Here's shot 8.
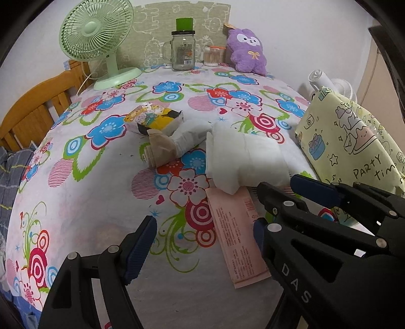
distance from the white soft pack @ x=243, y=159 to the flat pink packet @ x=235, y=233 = 67 millimeters
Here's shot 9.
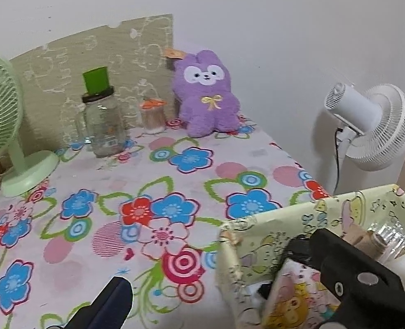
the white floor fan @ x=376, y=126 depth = 594 millimeters
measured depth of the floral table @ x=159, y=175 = 443 millimeters
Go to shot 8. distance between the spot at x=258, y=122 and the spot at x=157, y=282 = 252 millimeters
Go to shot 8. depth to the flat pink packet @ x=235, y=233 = 117 millimeters
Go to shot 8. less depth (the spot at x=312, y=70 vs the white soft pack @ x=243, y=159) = the white soft pack @ x=243, y=159
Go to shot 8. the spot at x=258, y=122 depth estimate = 233 millimeters
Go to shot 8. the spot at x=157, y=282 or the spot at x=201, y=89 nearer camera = the spot at x=157, y=282
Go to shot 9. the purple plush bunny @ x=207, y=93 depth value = 543 millimeters
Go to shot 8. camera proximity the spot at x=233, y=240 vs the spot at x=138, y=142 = the spot at x=233, y=240
